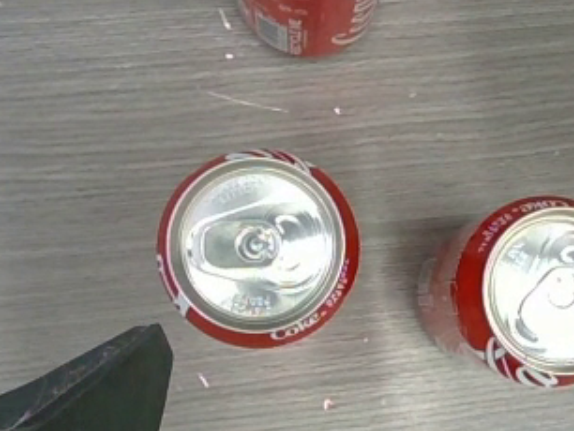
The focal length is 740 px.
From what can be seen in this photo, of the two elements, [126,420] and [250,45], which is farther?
[250,45]

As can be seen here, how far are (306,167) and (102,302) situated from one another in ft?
0.48

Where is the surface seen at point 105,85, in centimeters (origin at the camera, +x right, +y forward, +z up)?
(-8.1, 35.1, 5.9)

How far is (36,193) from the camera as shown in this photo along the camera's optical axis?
34.6 cm

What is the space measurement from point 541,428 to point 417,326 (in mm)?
76

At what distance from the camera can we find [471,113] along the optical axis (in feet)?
1.14

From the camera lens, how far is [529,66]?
0.35 metres

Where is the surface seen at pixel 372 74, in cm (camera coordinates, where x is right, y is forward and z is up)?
(4.1, 34.9, 6.7)

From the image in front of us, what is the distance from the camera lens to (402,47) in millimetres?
351

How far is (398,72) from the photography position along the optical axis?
1.146 feet

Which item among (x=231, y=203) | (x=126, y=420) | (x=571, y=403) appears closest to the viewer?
(x=126, y=420)

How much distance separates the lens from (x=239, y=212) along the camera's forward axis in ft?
0.75

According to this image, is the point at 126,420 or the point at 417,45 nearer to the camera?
the point at 126,420

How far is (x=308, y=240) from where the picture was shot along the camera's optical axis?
22.7cm

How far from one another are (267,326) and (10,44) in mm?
206

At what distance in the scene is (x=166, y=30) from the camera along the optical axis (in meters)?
0.35

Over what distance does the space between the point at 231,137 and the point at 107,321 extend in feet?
0.33

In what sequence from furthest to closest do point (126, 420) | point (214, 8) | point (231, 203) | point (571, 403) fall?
point (214, 8)
point (571, 403)
point (231, 203)
point (126, 420)

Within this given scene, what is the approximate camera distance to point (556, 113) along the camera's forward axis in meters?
0.34

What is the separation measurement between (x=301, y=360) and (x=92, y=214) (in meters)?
0.12

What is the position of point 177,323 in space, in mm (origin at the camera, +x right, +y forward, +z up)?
(-49, 339, -49)

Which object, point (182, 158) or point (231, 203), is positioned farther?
point (182, 158)
